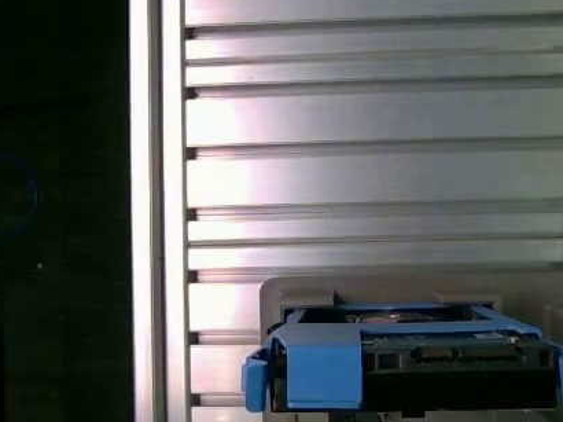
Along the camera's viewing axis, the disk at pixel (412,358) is nineteen centimetres out.
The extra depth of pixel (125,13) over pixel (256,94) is eighty-five centimetres.
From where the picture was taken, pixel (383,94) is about thirty-five centimetres away.
